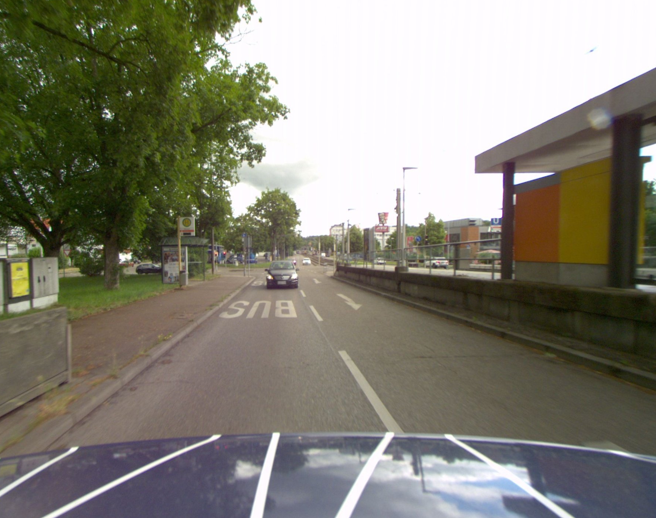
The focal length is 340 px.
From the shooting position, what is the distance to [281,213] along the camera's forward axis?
6043 cm

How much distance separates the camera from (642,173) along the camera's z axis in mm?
5181

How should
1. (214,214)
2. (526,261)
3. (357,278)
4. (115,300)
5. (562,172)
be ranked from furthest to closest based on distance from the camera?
(214,214), (357,278), (115,300), (562,172), (526,261)

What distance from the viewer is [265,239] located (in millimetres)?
58289

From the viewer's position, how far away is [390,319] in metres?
9.63

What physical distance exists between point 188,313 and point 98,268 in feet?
89.4

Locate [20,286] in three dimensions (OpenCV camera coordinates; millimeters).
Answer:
(-7868, 697, 7427)

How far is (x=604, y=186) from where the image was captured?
18.4ft

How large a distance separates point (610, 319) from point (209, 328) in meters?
7.54

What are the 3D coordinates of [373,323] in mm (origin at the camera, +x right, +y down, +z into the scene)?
(1085, 1688, 9077)

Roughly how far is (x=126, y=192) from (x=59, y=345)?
10.6 m

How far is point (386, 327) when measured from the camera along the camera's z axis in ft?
27.9

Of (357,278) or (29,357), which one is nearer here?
(29,357)

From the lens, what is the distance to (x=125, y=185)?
11.1 metres

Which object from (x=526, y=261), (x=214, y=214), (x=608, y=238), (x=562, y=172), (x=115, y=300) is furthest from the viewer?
(x=214, y=214)

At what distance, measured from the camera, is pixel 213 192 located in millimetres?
27971

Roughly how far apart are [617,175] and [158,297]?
13.5m

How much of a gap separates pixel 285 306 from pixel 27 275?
26.1 ft

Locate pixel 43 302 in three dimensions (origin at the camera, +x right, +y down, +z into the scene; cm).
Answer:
(-812, 122, 837)

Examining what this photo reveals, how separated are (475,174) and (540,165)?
4.42 ft

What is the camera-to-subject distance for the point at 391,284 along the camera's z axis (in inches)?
575

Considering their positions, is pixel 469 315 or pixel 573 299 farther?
pixel 469 315
